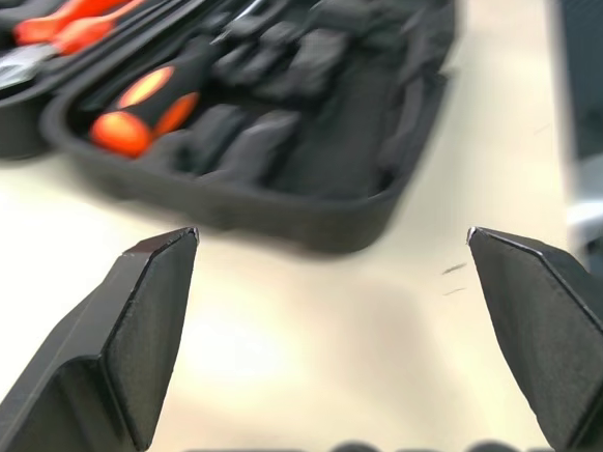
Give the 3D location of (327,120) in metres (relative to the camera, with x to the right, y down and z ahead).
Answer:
(0.012, -0.048, 0.187)

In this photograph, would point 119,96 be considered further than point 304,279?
Yes

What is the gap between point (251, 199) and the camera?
0.12 meters

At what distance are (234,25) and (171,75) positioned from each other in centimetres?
6.1

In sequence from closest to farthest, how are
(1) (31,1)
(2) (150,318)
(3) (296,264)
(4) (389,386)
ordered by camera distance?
(2) (150,318), (4) (389,386), (3) (296,264), (1) (31,1)

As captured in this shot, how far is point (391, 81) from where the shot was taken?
0.21 metres

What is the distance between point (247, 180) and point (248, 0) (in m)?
0.18

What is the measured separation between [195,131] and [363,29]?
0.13 m

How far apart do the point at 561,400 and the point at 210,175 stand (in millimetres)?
111

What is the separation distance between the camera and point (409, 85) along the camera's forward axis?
18.2cm

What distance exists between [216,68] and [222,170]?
82mm

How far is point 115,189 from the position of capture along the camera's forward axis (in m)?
0.15

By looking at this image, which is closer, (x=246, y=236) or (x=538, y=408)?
(x=538, y=408)

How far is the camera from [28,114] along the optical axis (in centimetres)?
15.9

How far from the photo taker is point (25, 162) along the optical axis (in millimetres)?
172

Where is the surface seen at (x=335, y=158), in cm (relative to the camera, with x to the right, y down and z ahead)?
(1.4, -2.8, 17.0)

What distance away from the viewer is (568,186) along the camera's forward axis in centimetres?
18.1

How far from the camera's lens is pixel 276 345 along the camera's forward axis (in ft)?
0.40

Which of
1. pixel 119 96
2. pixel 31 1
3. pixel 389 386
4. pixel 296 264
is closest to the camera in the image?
pixel 389 386

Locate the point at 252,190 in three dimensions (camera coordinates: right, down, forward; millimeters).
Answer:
(-15, -11, 124)

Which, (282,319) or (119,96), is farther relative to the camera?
(119,96)

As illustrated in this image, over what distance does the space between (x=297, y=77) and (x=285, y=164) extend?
0.05 m

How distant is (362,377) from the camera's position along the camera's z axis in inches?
4.64
